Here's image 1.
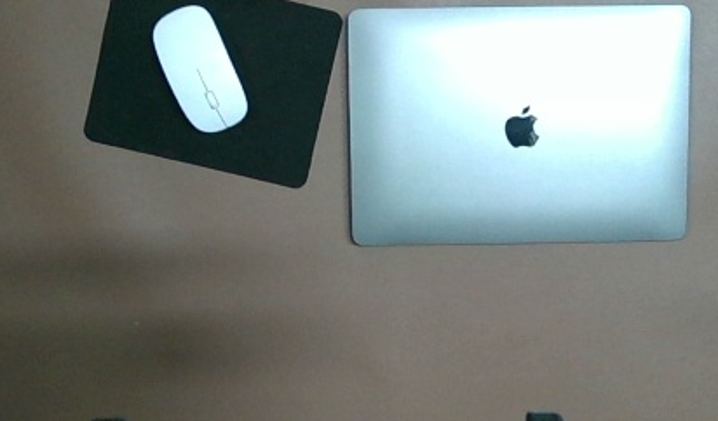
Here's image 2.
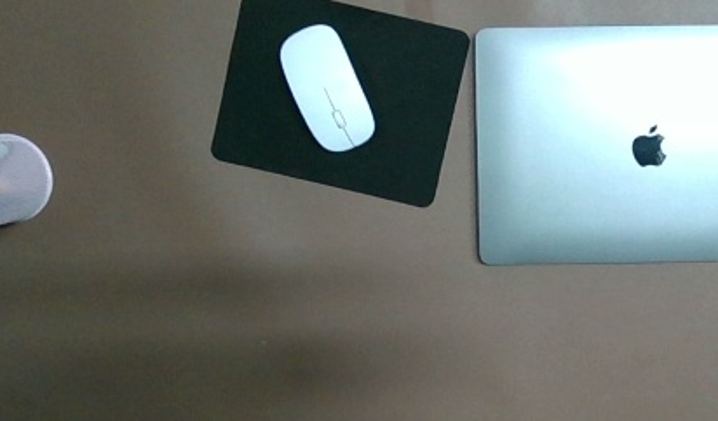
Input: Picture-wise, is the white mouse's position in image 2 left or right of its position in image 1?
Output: right
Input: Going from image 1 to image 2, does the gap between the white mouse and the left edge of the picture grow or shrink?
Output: grow
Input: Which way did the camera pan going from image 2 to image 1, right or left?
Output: right
